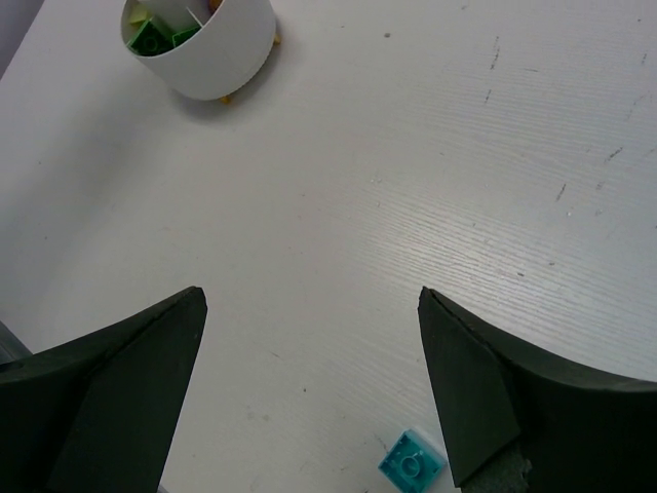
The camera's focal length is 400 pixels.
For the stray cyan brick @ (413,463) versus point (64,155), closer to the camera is the stray cyan brick @ (413,463).
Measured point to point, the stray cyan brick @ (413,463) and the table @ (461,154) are 23.9 centimetres apart.
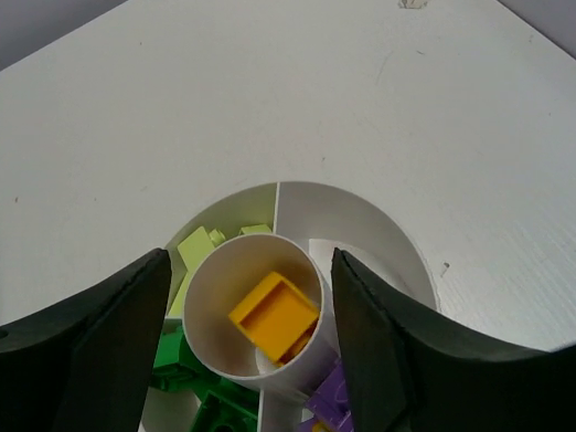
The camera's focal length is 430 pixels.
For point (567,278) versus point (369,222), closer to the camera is point (369,222).
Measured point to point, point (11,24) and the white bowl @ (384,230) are 61.1 centimetres apart.
